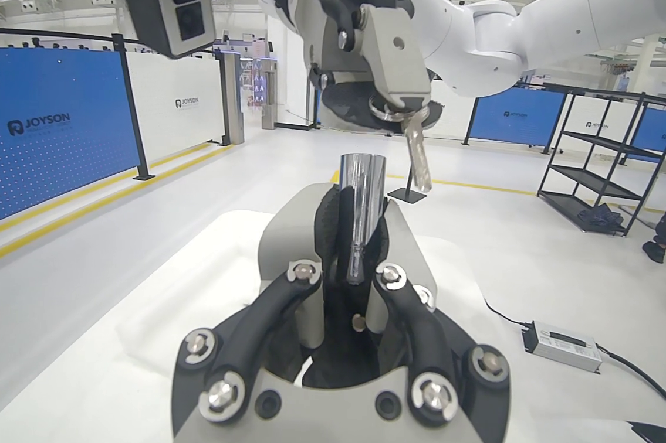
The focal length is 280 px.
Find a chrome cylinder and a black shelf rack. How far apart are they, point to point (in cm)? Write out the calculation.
Chrome cylinder: pixel (362, 171), depth: about 10.5 cm
Black shelf rack: pixel (568, 203), depth: about 260.2 cm
Offset in the image plane: about 225.7 cm
Depth offset = 260.2 - 10.5 = 249.7 cm
Straight-line distance = sqrt(offset in the image plane^2 + depth offset^2) = sqrt(225.7^2 + 249.7^2) = 336.6 cm
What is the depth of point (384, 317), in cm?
8.9
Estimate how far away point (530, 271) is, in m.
1.683
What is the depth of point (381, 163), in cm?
11.0
